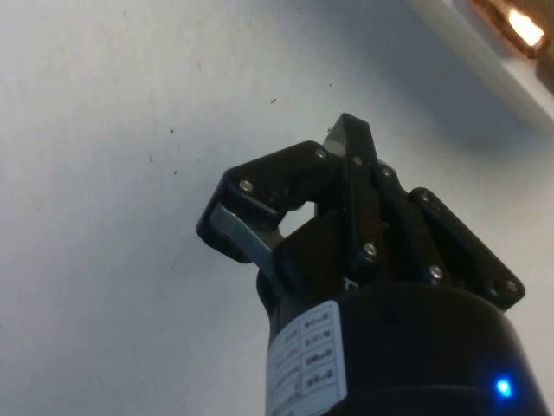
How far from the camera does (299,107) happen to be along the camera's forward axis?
0.368 m

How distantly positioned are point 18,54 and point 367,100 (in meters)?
0.231

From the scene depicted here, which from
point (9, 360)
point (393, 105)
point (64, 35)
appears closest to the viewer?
point (64, 35)

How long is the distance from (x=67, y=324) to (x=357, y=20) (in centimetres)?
30.6

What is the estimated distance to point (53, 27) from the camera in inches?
13.18

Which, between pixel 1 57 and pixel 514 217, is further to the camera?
pixel 514 217

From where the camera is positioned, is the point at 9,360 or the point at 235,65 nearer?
the point at 235,65

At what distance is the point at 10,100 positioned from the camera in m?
0.346

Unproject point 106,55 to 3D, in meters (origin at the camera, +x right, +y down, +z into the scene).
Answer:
(-0.112, -0.105, 0.344)

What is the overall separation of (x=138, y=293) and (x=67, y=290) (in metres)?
0.051

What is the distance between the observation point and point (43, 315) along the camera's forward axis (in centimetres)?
40.0

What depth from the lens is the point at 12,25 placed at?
0.332 metres

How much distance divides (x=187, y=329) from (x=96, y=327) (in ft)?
0.226

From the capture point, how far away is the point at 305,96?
1.200 ft

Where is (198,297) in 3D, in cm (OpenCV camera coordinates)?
(-6.2, 6.2, 40.9)

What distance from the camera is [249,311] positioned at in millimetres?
418

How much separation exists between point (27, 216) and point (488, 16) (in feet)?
1.036

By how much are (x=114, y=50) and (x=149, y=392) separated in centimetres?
26.6

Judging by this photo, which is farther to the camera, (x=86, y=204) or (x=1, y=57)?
(x=86, y=204)

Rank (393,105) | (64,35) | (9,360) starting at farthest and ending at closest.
(9,360), (393,105), (64,35)

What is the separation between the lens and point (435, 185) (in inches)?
15.70

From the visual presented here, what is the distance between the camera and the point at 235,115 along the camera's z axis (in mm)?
365

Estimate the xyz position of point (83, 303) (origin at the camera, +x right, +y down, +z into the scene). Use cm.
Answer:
(-14.7, 6.5, 40.0)
